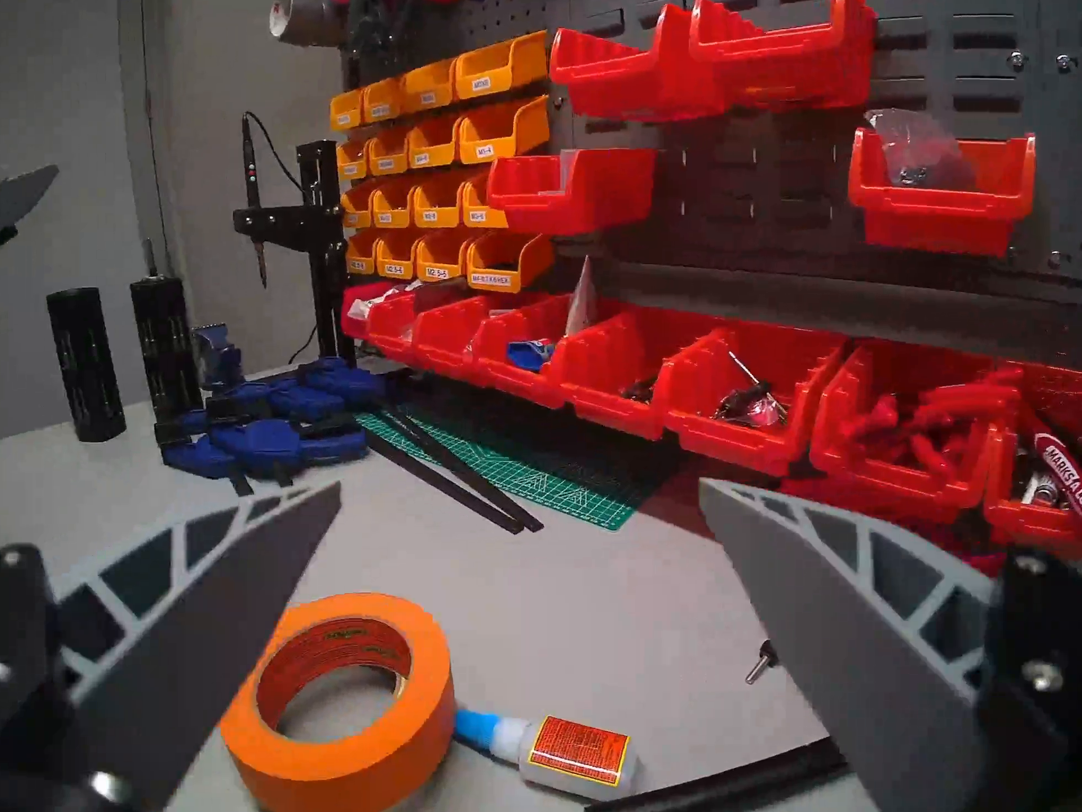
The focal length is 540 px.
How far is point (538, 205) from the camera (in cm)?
47.9
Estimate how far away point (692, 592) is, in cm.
37.7
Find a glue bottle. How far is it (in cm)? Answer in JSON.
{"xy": [581, 759], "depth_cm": 23.7}
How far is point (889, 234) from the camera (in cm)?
31.0
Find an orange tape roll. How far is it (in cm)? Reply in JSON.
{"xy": [350, 778], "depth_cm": 19.5}
